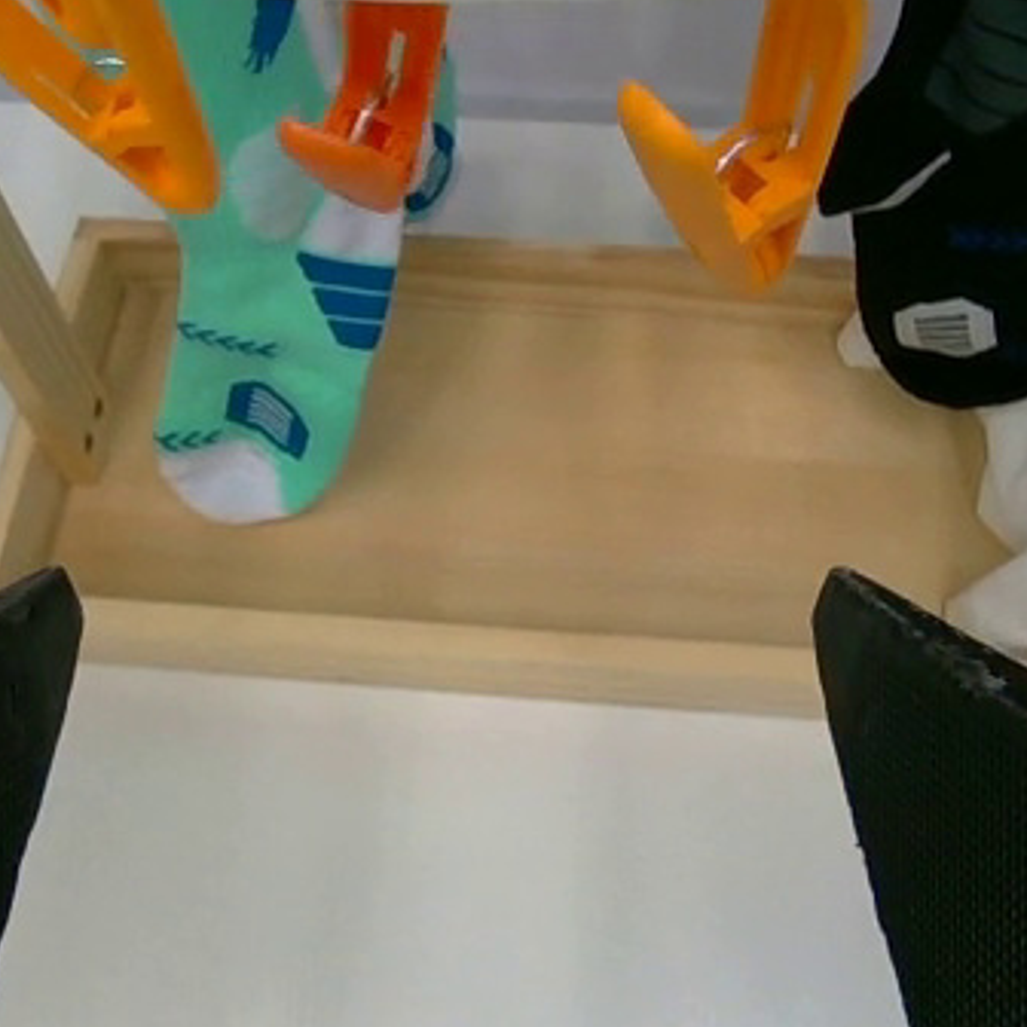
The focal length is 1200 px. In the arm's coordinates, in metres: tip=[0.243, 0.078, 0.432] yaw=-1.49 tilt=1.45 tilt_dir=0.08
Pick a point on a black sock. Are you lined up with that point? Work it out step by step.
Black sock: at (1016, 41)
Going straight down, the gripper lands at: (484, 1016)
Offset right in the image ≈ 0.188 m
Offset up in the image ≈ 0.267 m
Image right, in the arm's axes = (cos(yaw), sin(yaw)) = (cos(-1.49), sin(-1.49)) = (0.081, -0.997)
Image up, in the arm's axes = (-sin(yaw), cos(yaw)) = (0.997, 0.081)
Move = offset right · image right + offset up · image up = 0.188 · (0.081, -0.997) + 0.267 · (0.997, 0.081) = (0.281, -0.166) m
Goal = tip + move = (0.243, 0.078) + (0.281, -0.166) = (0.524, -0.088) m
Length of the move = √(0.281² + (-0.166)²) = 0.326 m
Lined up (within 0.02 m)? 0.326 ≥ 0.02, so no
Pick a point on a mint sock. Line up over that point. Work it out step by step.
Mint sock: at (282, 270)
Going straight down, the gripper lands at: (484, 1016)
Offset right in the image ≈ -0.078 m
Offset up in the image ≈ 0.257 m
Image right, in the arm's axes = (cos(yaw), sin(yaw)) = (cos(-1.49), sin(-1.49)) = (0.081, -0.997)
Image up, in the arm's axes = (-sin(yaw), cos(yaw)) = (0.997, 0.081)
Move = offset right · image right + offset up · image up = -0.078 · (0.081, -0.997) + 0.257 · (0.997, 0.081) = (0.250, 0.099) m
Goal = tip + move = (0.243, 0.078) + (0.250, 0.099) = (0.493, 0.177) m
Length of the move = √(0.250² + 0.099²) = 0.269 m
Lined up before the move (within 0.02 m)? 0.269 ≥ 0.02, so no
